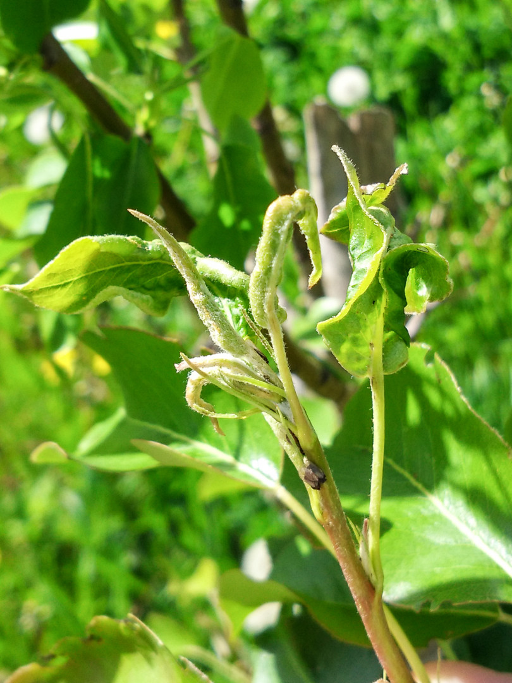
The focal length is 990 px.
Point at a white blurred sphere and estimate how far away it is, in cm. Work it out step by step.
Pixel: (349, 86)
Edges: (329, 97), (368, 76)
Size in the image = sqrt((368 - 329)**2 + (97 - 76)**2) = 44 px
Real size ~ 4.0 cm
Distance = focal length * real size / size in the image = 990 * 4.0 / 44 = 90.0 cm
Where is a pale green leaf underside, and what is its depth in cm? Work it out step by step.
Pixel: (340, 601)
Edges: (223, 574), (492, 623)
Size in the image = sqrt((492 - 223)**2 + (623 - 574)**2) = 273 px
Real size ~ 7.0 cm
Distance = focal length * real size / size in the image = 990 * 7.0 / 273 = 25.4 cm
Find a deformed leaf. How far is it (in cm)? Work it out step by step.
Pixel: (124, 276)
Edges: (2, 286), (244, 274)
Size in the image = sqrt((244 - 2)**2 + (286 - 274)**2) = 242 px
Real size ~ 4.9 cm
Distance = focal length * real size / size in the image = 990 * 4.9 / 242 = 20.0 cm
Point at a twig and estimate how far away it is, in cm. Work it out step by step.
Pixel: (109, 124)
Edges: (43, 37), (189, 232)
Size in the image = sqrt((189 - 43)**2 + (232 - 37)**2) = 244 px
Real size ~ 7.2 cm
Distance = focal length * real size / size in the image = 990 * 7.2 / 244 = 29.2 cm
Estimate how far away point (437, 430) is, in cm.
24.4
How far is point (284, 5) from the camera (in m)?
1.039
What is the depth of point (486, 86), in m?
0.859
